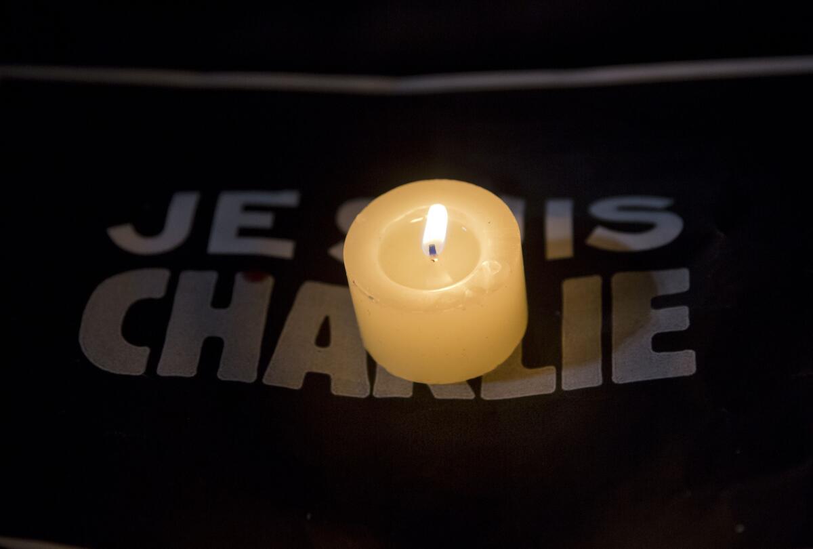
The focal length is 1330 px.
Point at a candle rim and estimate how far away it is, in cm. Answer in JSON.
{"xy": [456, 291], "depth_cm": 43.9}
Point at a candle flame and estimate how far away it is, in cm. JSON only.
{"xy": [435, 230], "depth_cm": 44.6}
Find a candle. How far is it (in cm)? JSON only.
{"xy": [436, 280], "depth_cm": 46.6}
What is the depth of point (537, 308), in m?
0.49
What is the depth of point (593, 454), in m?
0.45
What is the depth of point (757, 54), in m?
0.55
